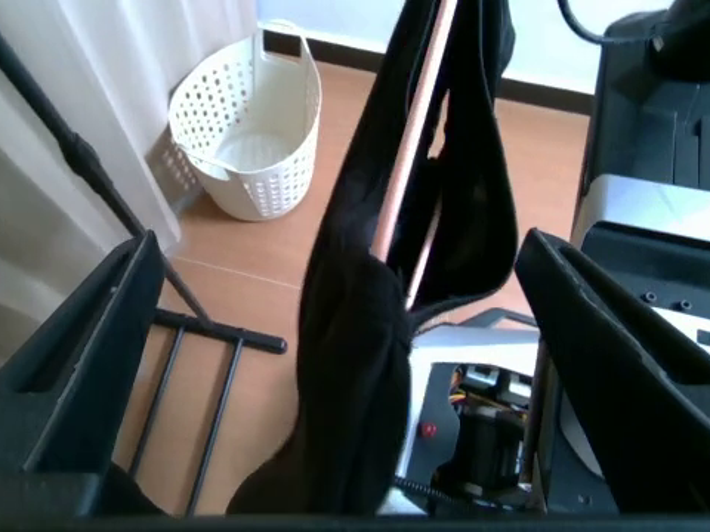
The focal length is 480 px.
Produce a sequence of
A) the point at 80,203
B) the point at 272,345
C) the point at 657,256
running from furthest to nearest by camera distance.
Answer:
the point at 272,345 > the point at 80,203 > the point at 657,256

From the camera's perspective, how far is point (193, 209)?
1416 mm

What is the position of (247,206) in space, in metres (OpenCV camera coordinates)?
(-0.294, -0.164, 1.286)

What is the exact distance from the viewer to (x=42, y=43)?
636 millimetres

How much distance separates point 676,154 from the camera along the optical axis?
464 millimetres

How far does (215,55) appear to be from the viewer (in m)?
1.224

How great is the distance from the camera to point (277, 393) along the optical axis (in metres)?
1.227

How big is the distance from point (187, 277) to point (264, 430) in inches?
18.94

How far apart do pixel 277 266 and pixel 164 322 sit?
0.346m

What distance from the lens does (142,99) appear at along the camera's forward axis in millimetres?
984

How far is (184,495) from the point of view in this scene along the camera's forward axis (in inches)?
44.29

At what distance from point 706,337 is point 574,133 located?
134.3cm

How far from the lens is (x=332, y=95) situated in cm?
161.5

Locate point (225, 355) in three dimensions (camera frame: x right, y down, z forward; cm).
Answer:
(-34.8, 23.9, 125.7)

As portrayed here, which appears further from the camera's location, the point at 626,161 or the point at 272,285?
the point at 272,285

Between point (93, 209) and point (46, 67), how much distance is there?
0.304 m

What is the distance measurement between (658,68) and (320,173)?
1.087 meters

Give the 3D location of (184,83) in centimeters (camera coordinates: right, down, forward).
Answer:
(-42.9, -46.0, 116.5)

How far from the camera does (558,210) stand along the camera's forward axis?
4.878 ft

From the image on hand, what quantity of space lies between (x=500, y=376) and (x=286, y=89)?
941 mm

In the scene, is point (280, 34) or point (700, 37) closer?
point (700, 37)

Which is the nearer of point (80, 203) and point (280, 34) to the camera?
point (80, 203)

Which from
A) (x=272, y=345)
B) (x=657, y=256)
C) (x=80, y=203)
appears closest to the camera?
(x=657, y=256)
